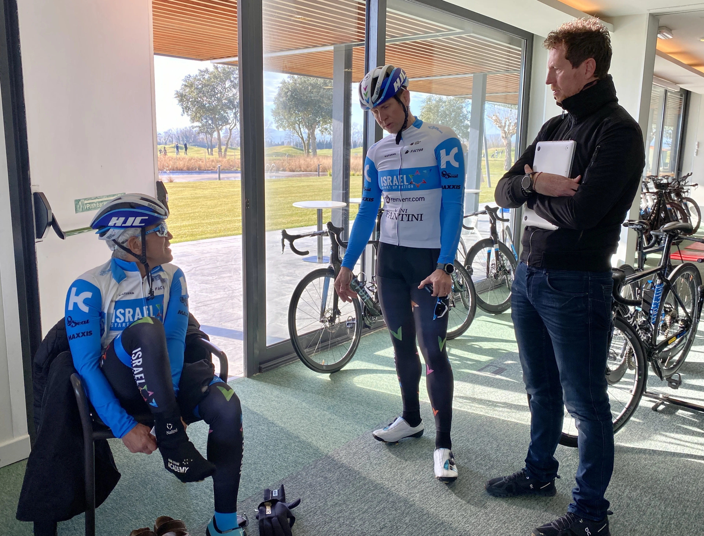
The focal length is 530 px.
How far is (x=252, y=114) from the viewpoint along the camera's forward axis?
3.03 meters

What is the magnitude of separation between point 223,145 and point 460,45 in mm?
2743

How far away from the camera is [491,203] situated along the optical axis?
223 inches

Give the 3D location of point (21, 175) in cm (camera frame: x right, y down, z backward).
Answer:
(-130, -36, -210)

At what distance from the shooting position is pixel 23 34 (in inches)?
79.3

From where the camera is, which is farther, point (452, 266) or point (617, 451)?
point (617, 451)

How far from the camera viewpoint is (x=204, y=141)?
580 centimetres

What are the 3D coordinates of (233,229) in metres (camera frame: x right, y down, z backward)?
(-2.31, -0.75, -10.43)

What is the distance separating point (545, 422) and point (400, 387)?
0.73 metres

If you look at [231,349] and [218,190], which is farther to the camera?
[218,190]

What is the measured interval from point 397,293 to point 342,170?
6.08 ft

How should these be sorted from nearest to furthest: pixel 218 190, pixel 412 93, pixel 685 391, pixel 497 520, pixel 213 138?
pixel 497 520
pixel 685 391
pixel 412 93
pixel 213 138
pixel 218 190

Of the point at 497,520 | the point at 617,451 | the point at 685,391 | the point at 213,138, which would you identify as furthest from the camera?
the point at 213,138

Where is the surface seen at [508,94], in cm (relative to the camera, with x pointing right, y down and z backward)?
(163, -180, -556)

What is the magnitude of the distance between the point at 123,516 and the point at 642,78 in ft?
18.0

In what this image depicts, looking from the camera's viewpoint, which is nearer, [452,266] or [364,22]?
[452,266]

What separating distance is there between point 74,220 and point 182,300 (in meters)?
0.89

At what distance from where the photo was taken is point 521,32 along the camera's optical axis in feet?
17.9

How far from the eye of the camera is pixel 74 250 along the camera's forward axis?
2332 millimetres

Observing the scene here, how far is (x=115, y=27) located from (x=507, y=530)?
8.50 feet

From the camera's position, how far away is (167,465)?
149 cm

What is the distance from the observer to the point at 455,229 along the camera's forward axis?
2.07 m

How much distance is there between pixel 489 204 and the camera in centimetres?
566
